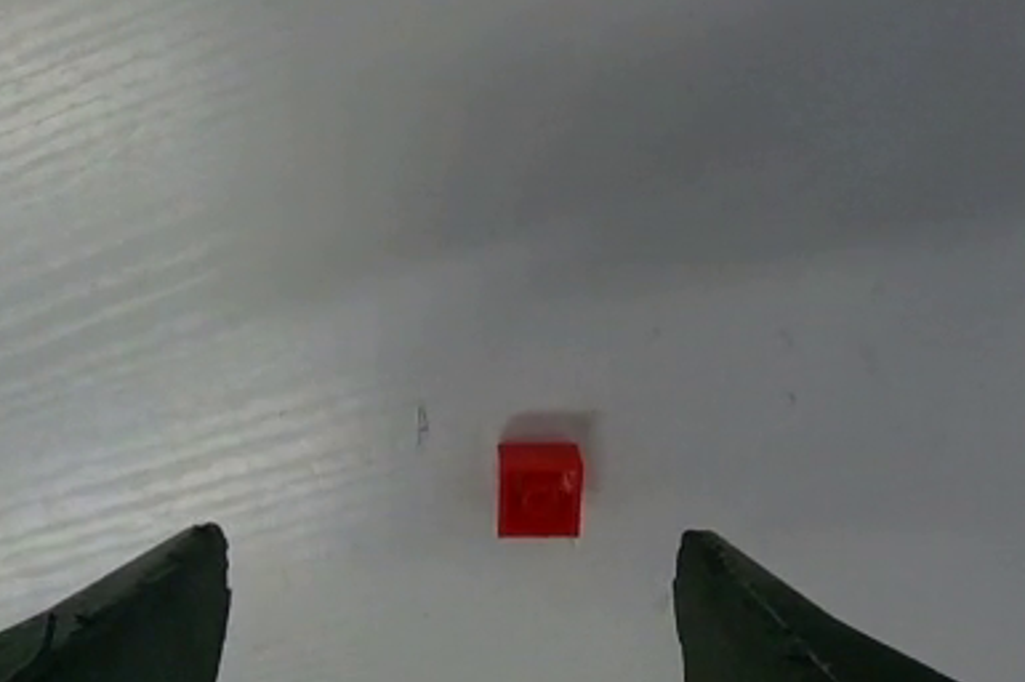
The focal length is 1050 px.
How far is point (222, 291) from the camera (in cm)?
19.3
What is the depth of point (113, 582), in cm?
12.4
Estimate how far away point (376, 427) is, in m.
0.205
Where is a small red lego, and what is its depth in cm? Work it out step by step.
Pixel: (536, 472)
Edges: (540, 443), (540, 536)
Span in the image = 536 − 443 = 93 px
Actual span ≈ 1.8 cm
Depth = focal length × actual span / span in the image = 1050 × 1.8 / 93 = 20.3 cm
